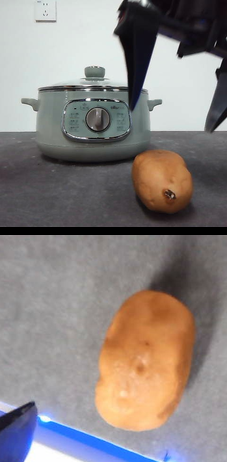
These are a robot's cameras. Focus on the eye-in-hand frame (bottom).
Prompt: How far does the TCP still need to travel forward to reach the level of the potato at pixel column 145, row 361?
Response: Approx. 4.2 centimetres

